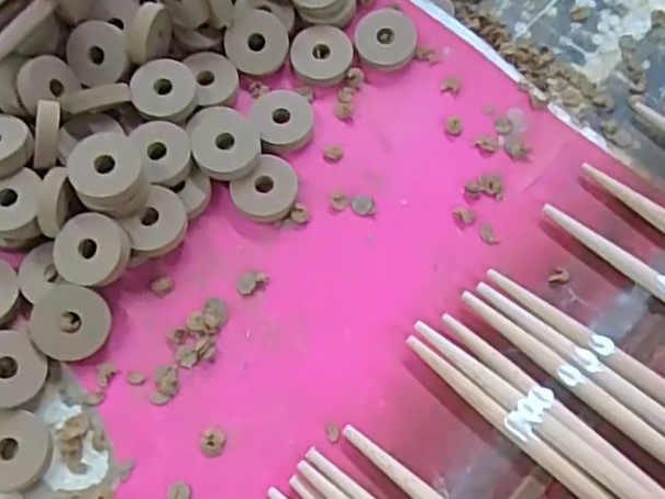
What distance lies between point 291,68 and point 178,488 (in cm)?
23.1

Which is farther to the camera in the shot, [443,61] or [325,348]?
[443,61]

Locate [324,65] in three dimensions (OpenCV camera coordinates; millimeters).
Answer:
(-4, -104, 398)

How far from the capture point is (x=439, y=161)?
1.260 feet

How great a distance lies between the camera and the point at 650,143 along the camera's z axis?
39.2 cm

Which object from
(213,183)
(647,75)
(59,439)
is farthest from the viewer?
(647,75)

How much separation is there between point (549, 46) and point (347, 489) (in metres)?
0.277

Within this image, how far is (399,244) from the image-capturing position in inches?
14.42

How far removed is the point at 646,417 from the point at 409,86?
21.1 cm

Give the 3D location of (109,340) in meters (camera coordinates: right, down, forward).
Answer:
(-0.108, 0.044, 0.341)

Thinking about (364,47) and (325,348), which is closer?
(325,348)

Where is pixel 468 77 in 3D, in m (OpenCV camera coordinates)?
(0.077, -0.098, 0.399)

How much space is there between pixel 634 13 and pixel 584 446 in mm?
266

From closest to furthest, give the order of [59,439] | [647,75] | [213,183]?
[59,439], [213,183], [647,75]

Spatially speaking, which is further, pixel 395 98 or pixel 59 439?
pixel 395 98

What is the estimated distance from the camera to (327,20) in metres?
0.402

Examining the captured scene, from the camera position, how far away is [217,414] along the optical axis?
330 millimetres

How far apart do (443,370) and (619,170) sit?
0.501ft

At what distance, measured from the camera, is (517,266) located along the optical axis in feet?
1.190

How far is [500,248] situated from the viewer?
0.367 meters

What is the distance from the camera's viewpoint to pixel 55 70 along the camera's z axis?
1.213 feet

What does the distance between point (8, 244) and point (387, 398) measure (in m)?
0.203

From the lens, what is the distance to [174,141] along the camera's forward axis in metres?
0.363
